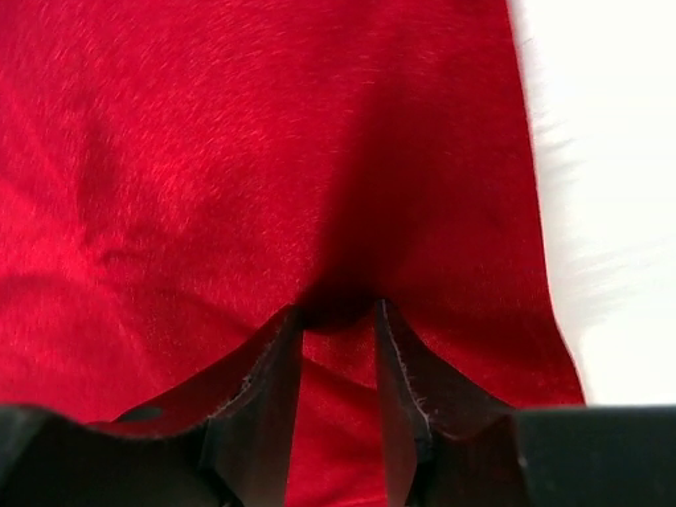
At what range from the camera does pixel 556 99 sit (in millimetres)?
111

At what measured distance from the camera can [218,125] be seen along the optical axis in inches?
5.32

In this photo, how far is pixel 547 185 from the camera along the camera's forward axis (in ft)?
0.398

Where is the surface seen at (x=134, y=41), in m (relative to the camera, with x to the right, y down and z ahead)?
(-0.051, -0.053, 0.132)

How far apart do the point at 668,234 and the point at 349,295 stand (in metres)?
0.082

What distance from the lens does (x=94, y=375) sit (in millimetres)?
188

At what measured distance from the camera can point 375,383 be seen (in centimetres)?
16.1

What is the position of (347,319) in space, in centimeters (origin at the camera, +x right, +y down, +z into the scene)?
(0.3, 1.9, 15.4)

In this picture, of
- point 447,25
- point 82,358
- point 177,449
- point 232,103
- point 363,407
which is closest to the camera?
point 177,449

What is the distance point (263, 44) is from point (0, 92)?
0.080 m

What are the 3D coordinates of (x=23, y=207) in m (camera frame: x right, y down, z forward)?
(-0.097, -0.014, 0.164)

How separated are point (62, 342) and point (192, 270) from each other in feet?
0.218

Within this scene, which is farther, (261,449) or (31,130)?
(31,130)

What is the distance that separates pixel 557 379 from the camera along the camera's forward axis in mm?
147

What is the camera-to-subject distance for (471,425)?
0.219ft

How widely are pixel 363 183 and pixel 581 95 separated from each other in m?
0.054

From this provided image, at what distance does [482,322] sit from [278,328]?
5.7 centimetres

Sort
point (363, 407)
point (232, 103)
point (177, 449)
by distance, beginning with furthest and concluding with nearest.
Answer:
point (363, 407) > point (232, 103) > point (177, 449)

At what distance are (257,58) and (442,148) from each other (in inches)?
1.96

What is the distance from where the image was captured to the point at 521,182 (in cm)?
12.3

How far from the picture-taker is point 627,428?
3.2 cm

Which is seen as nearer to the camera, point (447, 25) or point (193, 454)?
point (193, 454)

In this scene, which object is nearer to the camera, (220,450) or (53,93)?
(220,450)
